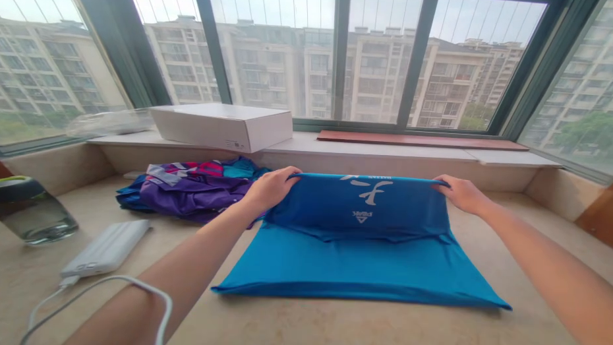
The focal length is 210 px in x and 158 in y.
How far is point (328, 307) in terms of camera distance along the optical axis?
1.192 ft

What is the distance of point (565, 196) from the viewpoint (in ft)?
1.658

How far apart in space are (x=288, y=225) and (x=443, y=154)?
1.817ft

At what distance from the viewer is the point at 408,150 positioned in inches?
26.06

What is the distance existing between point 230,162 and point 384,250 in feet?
1.824

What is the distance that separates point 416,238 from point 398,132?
588 mm

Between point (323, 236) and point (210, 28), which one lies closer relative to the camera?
point (323, 236)

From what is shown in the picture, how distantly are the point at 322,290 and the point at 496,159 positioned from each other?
71.4cm

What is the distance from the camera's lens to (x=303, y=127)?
910 mm

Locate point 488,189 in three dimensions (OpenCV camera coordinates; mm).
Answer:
(659, 87, 644)

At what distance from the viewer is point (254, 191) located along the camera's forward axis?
1.379 ft

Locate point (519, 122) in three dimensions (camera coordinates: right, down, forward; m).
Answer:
(0.901, -0.283, 0.695)

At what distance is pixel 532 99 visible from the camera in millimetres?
633

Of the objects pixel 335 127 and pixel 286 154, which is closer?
pixel 286 154

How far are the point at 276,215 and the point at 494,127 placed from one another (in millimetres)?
1040

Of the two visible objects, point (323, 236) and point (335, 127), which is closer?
point (323, 236)

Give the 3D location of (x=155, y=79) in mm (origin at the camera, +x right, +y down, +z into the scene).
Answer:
(-561, -478, 920)

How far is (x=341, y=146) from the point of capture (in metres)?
0.716

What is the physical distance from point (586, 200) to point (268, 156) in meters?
0.990

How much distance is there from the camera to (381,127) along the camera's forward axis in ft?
2.791

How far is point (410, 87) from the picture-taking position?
2.336ft
